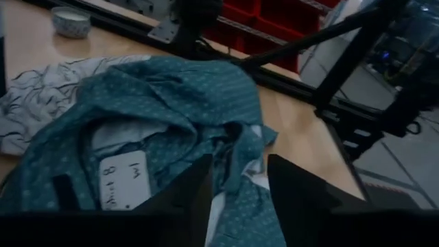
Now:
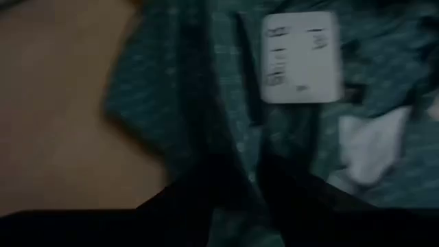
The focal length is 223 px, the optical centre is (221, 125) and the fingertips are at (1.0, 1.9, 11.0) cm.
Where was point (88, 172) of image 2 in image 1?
out of view
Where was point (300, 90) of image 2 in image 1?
[127, 208]
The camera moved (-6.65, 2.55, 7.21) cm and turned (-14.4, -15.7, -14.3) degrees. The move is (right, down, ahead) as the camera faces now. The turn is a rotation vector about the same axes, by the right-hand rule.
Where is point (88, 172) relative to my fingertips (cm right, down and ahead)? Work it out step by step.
Same point in image 1: out of view, so can't triangulate
Depth by eye ≈ 10.9 cm
Right of the camera = (x - centre x) × depth / focal length = (88 - 221) × 10.9 / 223 = -6.5 cm
Down from the camera = (y - centre y) × depth / focal length = (172 - 125) × 10.9 / 223 = 2.3 cm
From the fingertips = (right, down, depth) - fingertips = (-6.5, 2.3, 10.9) - (1.0, 1.9, 11.0) = (-7.5, 0.4, -0.1) cm
Between the fingers? no
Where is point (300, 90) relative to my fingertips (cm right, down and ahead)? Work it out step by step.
Same point in image 1: (127, 208)
Lens distortion: small
With the camera's turn undone = (127, 208) rotated by (14.4, 15.7, 14.3) degrees = (187, 130)
Disparity in x = 187 - 300 = -113 px
Pixels from centre = 187 - 221 = -34 px
Depth = (focal length × move right - pixels from centre × move ahead) / disparity = (223 × (-6.65) - (-34) × 7.21) / (-113) = (-1482.95 - (-245.14)) / (-113) = -1237.81 / (-113) = 11.0 cm
Right of the camera = (x - centre x) × depth / focal length = (300 - 221) × 11.0 / 223 = 3.9 cm
Down from the camera = (y - centre y) × depth / focal length = (90 - 125) × 11.0 / 223 = -1.7 cm
From the fingertips = (right, down, depth) - fingertips = (3.9, -1.7, 11.0) - (1.0, 1.9, 11.0) = (2.9, -3.6, 0.0) cm
Between the fingers? no
